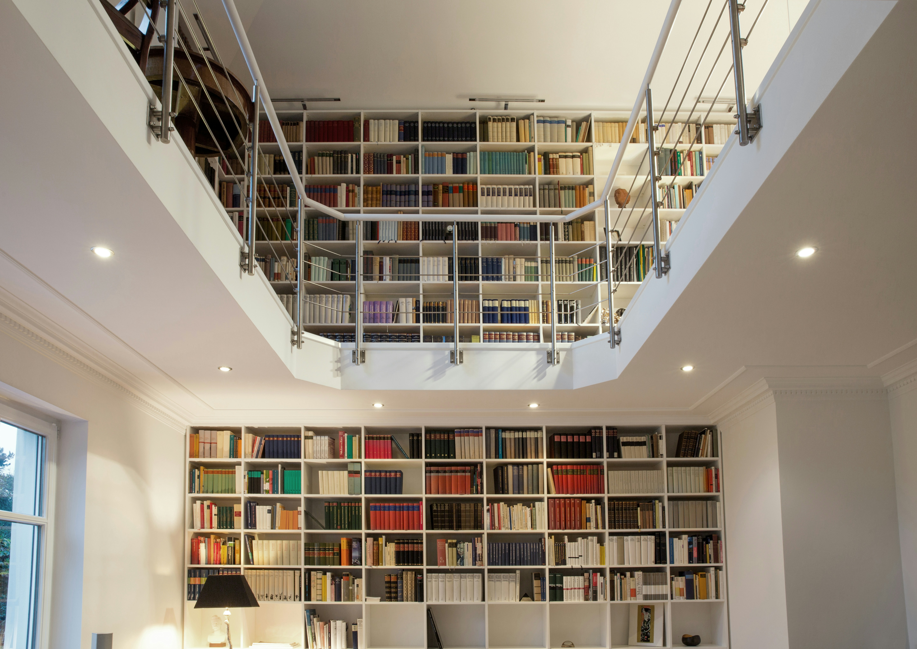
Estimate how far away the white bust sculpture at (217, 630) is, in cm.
562.9
